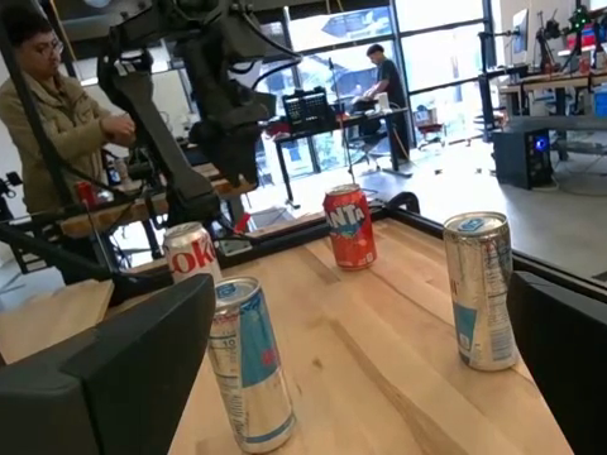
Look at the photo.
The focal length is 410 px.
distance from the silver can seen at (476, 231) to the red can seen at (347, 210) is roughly 11.4 in
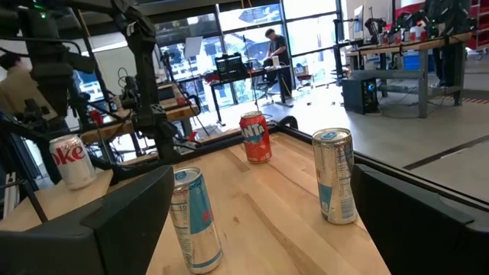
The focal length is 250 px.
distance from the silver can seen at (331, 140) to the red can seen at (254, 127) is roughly 11.4 in
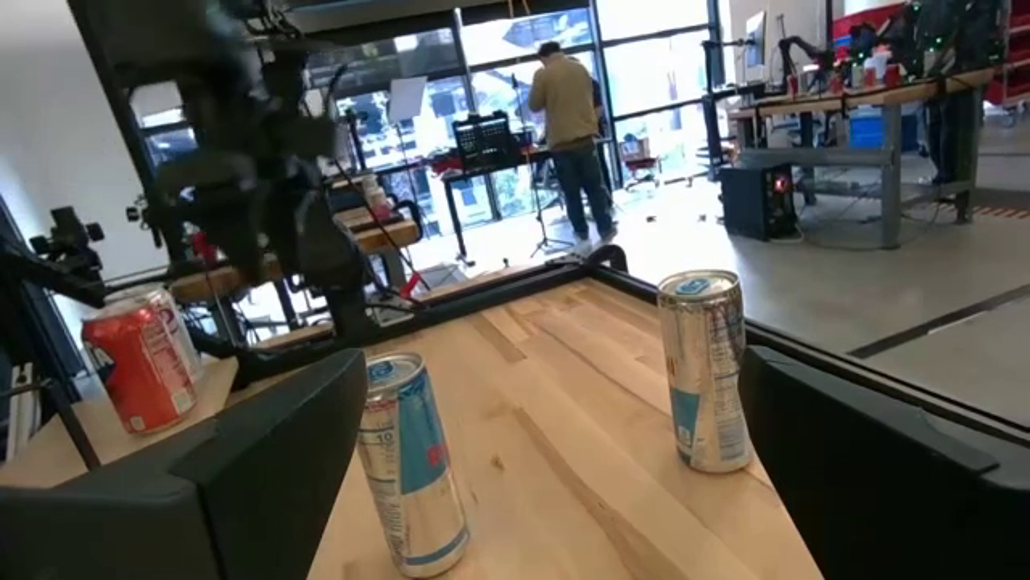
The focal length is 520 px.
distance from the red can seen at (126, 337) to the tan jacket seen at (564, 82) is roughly 130.0 in
